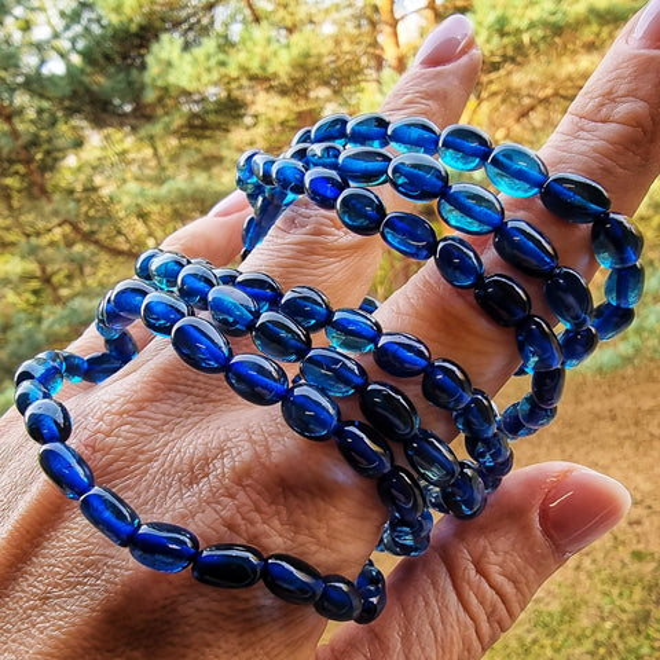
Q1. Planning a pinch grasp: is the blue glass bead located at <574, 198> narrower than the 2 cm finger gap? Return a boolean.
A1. True

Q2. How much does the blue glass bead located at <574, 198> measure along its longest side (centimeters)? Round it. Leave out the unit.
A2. 1

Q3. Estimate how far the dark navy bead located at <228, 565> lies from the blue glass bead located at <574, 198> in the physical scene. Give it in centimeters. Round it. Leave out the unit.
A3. 8

